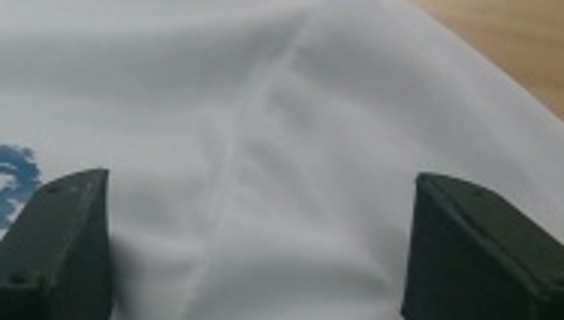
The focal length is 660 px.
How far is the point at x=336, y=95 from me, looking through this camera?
12.0 centimeters
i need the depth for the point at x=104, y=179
9.3 centimeters
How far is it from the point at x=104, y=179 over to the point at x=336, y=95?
4.7 centimeters
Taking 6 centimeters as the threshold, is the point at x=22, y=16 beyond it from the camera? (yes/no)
Yes
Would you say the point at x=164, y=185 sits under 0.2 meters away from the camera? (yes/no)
Yes
